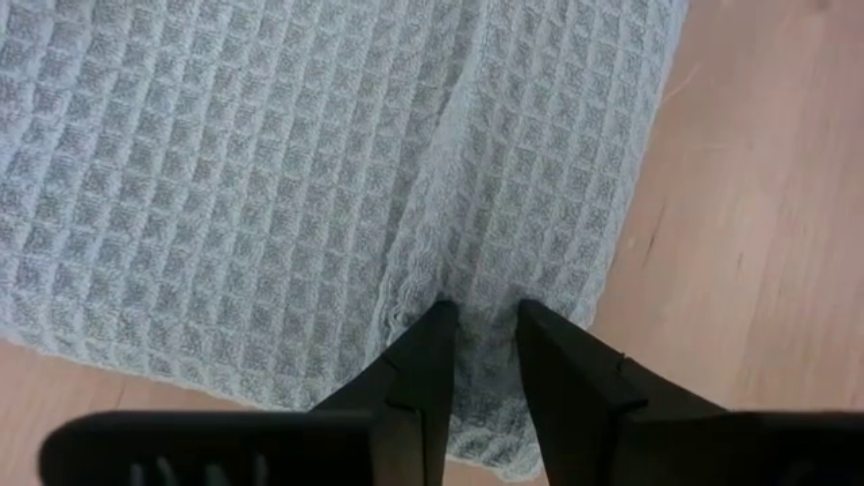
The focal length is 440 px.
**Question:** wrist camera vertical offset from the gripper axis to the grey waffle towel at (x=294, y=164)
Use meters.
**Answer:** up 0.038 m

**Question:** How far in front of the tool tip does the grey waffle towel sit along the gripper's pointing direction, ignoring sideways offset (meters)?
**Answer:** 0.014 m

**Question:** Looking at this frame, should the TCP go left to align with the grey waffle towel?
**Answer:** yes

